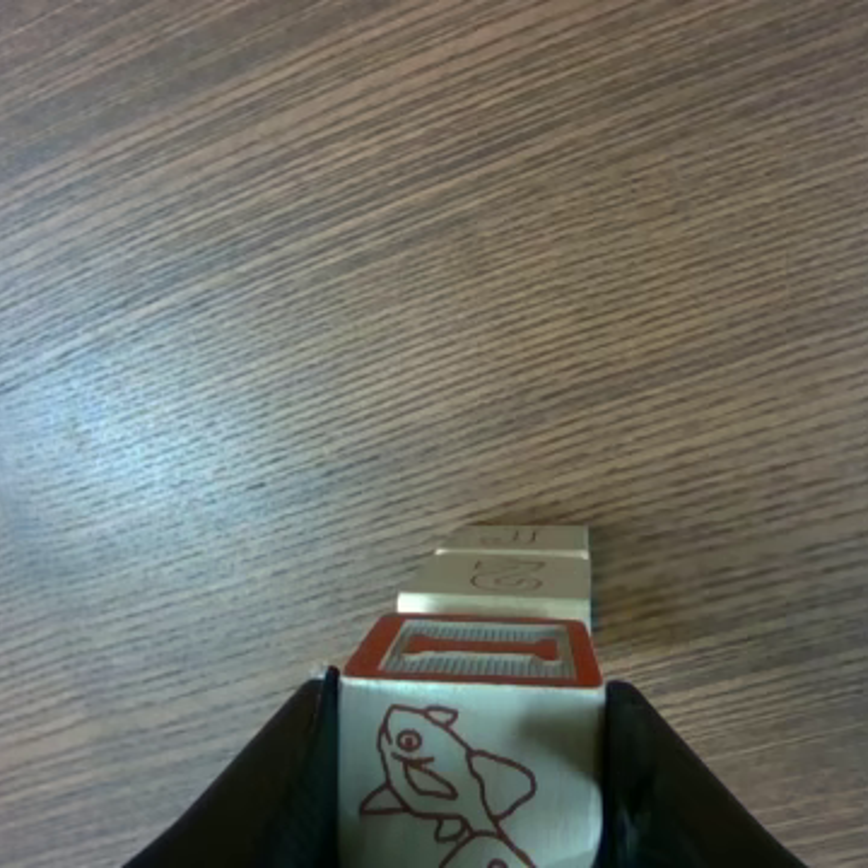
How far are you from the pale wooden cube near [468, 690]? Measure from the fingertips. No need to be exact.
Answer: 1 cm
